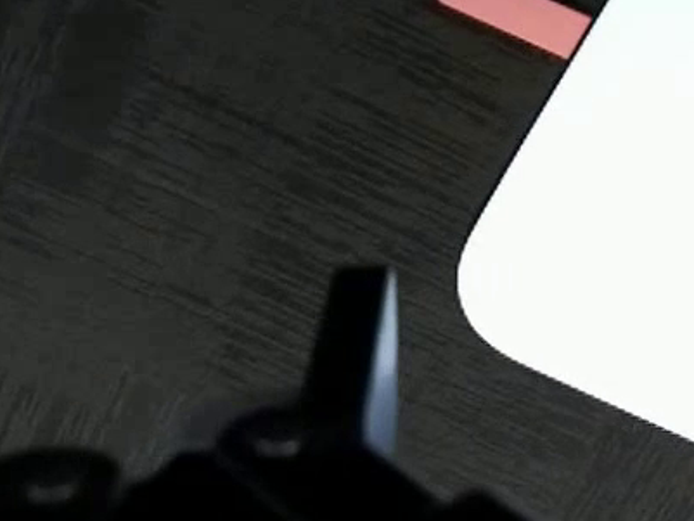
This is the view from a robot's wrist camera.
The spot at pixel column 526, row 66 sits 1.07 m from the camera.
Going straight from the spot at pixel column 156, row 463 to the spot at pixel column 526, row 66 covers 0.53 m.
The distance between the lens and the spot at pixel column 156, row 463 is 1.26 m.
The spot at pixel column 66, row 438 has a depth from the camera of 1.26 m.
